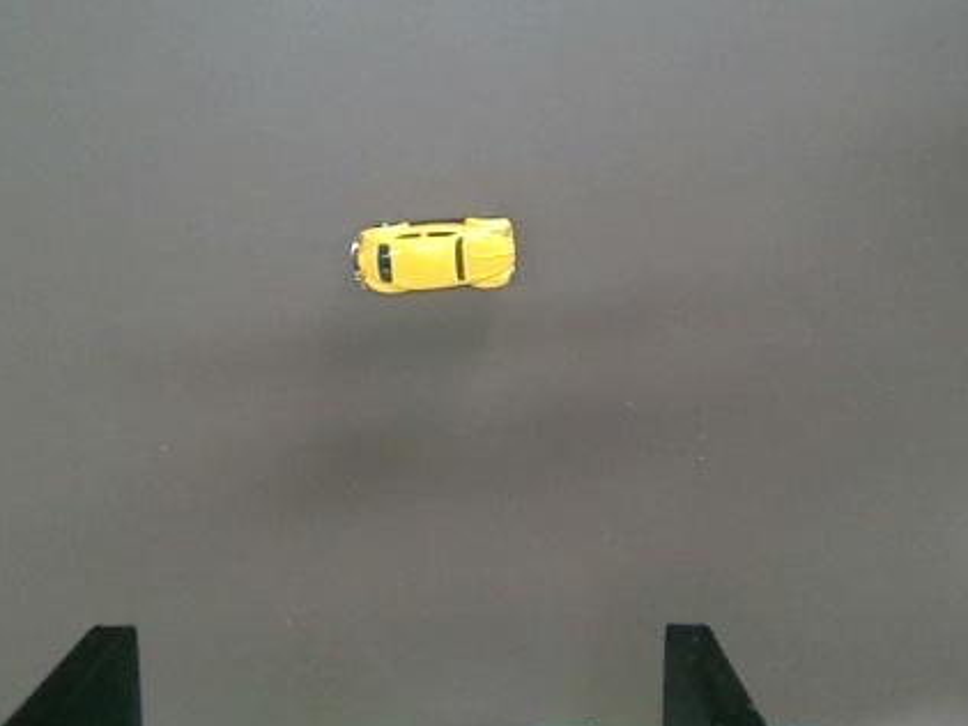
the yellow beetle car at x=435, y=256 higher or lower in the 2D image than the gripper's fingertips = higher
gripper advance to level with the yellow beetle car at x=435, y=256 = 42.7 centimetres
